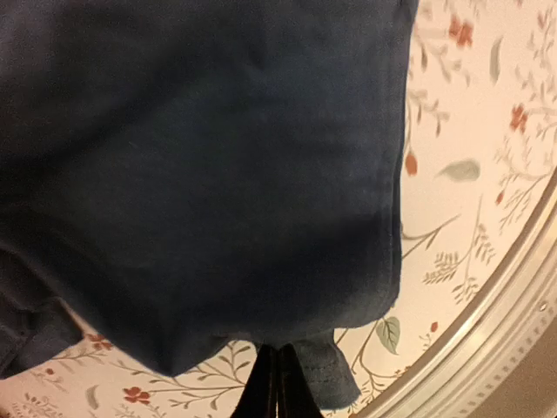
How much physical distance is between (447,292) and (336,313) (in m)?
0.076

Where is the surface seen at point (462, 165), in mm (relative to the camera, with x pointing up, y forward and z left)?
(20, 131, -96)

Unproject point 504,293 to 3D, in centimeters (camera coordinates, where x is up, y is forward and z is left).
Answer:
(-6.2, 15.8, -15.9)

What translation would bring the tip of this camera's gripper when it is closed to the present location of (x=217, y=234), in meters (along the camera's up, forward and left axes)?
(0.039, 0.030, 0.025)

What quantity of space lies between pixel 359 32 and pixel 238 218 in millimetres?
94

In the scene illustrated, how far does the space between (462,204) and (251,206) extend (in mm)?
110

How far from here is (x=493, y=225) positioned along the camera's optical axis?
5.64 inches

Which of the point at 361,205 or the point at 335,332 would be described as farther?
the point at 335,332

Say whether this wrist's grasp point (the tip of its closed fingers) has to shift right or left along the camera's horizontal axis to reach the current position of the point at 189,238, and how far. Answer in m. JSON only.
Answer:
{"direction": "left", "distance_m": 0.037}

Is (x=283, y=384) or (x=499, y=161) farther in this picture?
(x=499, y=161)

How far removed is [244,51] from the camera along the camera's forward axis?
10.4 centimetres

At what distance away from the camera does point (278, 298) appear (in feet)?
0.418

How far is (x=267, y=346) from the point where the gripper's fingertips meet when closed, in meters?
0.010

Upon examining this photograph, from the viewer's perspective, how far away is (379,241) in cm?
12.8

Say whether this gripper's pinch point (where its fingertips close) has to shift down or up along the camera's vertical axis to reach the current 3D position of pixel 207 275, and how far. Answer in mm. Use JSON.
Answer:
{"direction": "up", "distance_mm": 21}

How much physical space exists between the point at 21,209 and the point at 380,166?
166 millimetres

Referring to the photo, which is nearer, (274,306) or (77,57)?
(77,57)

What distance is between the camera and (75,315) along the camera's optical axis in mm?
127

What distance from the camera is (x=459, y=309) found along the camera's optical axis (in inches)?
6.11

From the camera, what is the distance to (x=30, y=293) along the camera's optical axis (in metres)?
0.114

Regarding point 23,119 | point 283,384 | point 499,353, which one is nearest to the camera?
point 283,384

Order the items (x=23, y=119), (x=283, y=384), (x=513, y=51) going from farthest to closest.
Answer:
(x=513, y=51)
(x=23, y=119)
(x=283, y=384)

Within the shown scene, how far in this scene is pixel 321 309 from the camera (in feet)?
0.416

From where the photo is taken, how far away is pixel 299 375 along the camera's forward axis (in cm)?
7.1

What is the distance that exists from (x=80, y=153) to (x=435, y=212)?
0.167 m

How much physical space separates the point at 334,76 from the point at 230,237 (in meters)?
0.080

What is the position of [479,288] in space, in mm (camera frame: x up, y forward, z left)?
(-53, 153, -129)
